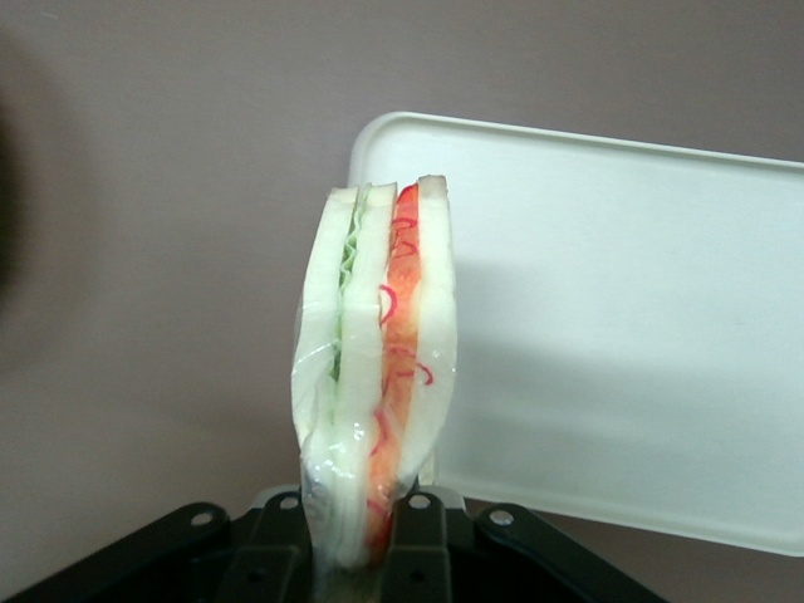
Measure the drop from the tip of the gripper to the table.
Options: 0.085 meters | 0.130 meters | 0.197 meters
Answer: 0.197 meters
